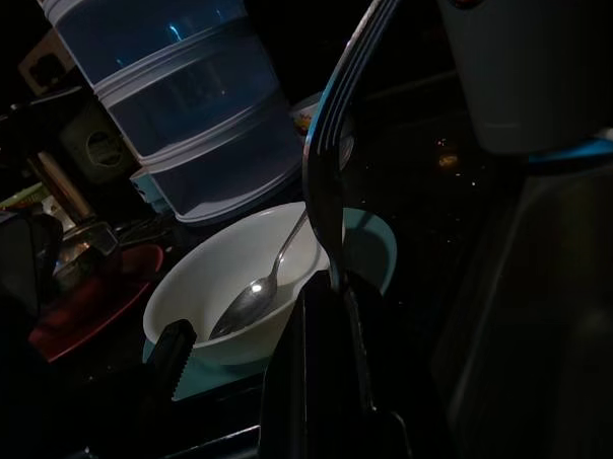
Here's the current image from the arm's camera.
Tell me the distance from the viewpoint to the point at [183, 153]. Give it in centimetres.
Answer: 52.3 centimetres
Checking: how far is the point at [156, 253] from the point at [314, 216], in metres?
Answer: 0.456 metres
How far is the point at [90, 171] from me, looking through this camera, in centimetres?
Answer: 73.8 centimetres
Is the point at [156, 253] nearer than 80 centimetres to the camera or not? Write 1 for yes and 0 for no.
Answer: 1
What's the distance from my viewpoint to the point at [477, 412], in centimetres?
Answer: 23.4 centimetres
